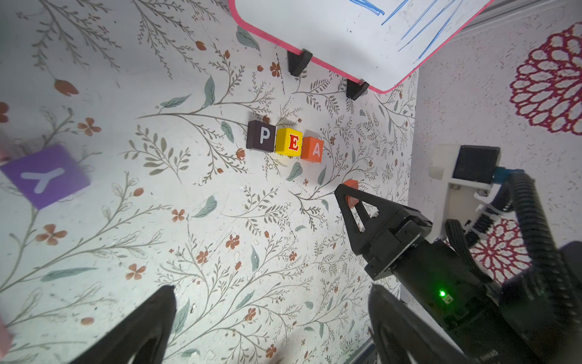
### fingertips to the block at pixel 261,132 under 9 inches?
Yes

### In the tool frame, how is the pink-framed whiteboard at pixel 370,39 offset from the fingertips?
4.8 inches right, 4.8 inches up, 9.8 inches forward

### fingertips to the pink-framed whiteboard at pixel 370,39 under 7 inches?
No

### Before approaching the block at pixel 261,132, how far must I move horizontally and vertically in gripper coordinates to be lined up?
0.7 inches left, 1.2 inches up

